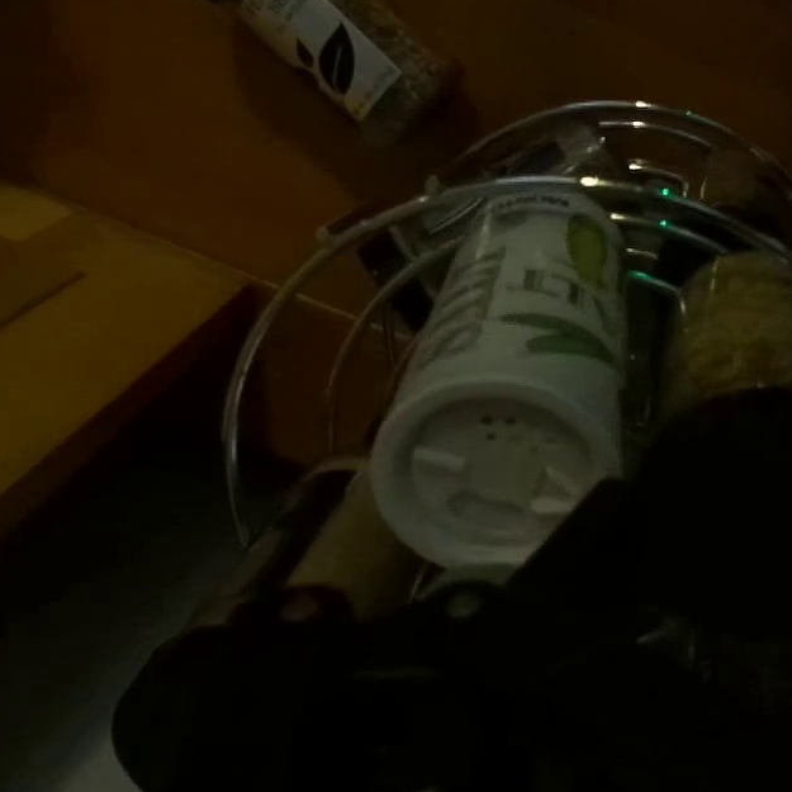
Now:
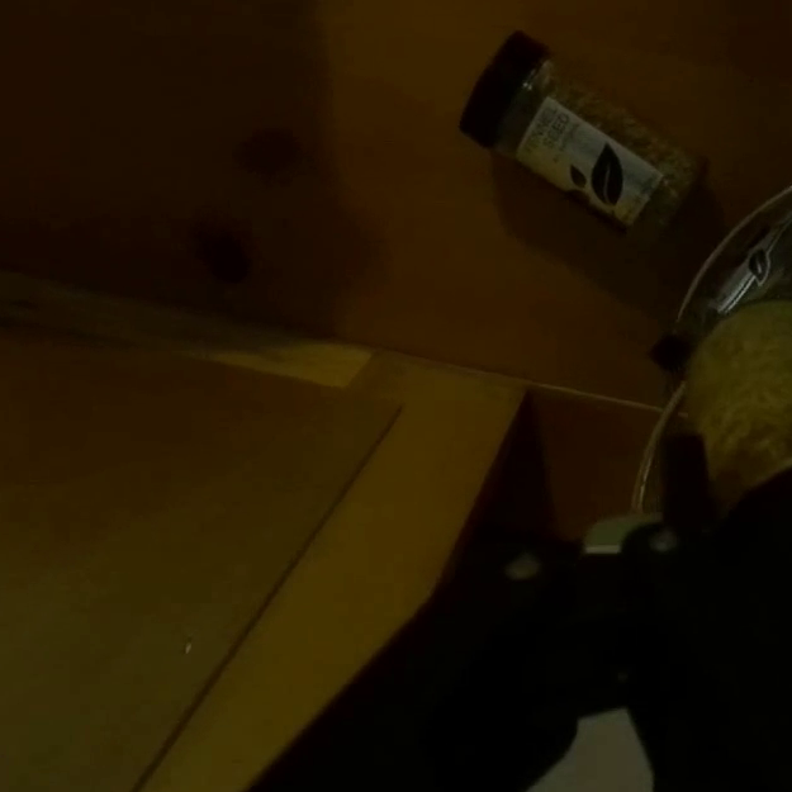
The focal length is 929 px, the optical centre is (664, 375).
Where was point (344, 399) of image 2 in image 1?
[10, 253]
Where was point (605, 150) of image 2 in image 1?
[338, 30]
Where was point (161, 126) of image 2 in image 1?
out of view
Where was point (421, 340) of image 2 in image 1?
[134, 207]
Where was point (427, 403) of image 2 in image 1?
[116, 276]
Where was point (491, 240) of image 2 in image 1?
[224, 110]
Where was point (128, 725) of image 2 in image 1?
out of view
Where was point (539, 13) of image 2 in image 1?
out of view
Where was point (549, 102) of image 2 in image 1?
out of view
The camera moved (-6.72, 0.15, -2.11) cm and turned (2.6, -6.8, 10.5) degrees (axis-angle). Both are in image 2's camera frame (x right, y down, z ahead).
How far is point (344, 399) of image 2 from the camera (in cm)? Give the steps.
Match in image 1: (10, 253)
Lens distortion: small
With the camera's turn undone = (10, 253) rotated by (-2.6, 6.8, -10.5) degrees = (157, 405)
Parallax in x = 157 - 344 = -187 px
Pixels from centre = 157 - 664 = -507 px
Depth = (focal length * move right - pixels from centre * move ahead) / parallax = (929 * (-6.72) - (-507) * (-2.11)) / (-187) = (-6242.88 - 1069.77) / (-187) = -7312.65 / (-187) = 39.1 cm
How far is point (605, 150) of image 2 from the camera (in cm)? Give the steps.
Match in image 1: (338, 30)
Lens distortion: small
With the camera's turn undone = (338, 30) rotated by (-2.6, 6.8, -10.5) degrees = (410, 140)
Parallax in x = 410 - 605 = -195 px
Pixels from centre = 410 - 664 = -254 px
Depth = (focal length * move right - pixels from centre * move ahead) / parallax = (929 * (-6.72) - (-254) * (-2.11)) / (-195) = (-6242.88 - 535.94) / (-195) = -6778.82 / (-195) = 34.8 cm
